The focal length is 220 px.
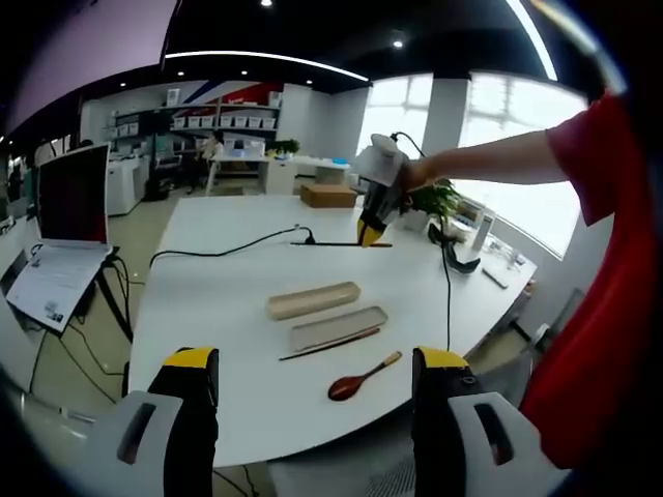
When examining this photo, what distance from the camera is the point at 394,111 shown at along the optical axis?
3336 millimetres

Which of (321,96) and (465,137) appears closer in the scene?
(465,137)

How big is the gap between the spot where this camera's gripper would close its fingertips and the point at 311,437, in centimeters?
25.4

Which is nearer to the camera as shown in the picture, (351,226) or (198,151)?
(351,226)

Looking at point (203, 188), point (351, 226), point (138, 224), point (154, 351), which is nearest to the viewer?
point (154, 351)

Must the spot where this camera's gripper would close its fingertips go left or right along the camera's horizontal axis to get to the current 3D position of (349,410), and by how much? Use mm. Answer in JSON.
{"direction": "right", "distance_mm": 41}

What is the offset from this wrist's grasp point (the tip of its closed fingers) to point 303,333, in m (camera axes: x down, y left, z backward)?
(0.119, 0.045, -0.299)

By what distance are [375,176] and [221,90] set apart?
593.5cm

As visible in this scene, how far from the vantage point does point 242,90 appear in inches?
162.76

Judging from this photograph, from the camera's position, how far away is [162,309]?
377 mm

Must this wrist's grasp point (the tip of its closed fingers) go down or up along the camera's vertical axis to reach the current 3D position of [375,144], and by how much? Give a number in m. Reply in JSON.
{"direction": "up", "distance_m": 0.206}

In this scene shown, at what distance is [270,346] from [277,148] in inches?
134.83

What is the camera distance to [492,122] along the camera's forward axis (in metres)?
1.802

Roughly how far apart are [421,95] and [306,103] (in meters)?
3.248

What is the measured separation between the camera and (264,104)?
450.8cm

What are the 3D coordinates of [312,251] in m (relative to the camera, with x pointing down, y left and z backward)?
(0.001, 0.047, -0.731)

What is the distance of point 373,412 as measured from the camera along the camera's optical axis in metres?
0.286

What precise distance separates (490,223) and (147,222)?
365.1 cm

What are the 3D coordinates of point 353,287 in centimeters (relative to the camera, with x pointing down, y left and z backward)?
(9.5, -7.1, -56.4)

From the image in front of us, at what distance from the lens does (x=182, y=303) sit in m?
0.412

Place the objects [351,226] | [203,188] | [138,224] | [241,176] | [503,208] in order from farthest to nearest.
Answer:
[241,176] > [203,188] > [138,224] > [503,208] > [351,226]

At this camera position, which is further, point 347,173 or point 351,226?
point 347,173

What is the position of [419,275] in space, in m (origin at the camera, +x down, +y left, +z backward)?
(0.088, -0.324, -0.716)

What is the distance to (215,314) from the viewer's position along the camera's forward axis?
0.414 meters

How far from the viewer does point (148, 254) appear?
5.574ft

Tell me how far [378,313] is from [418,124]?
11.640 ft

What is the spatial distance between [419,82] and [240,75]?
420.9 centimetres
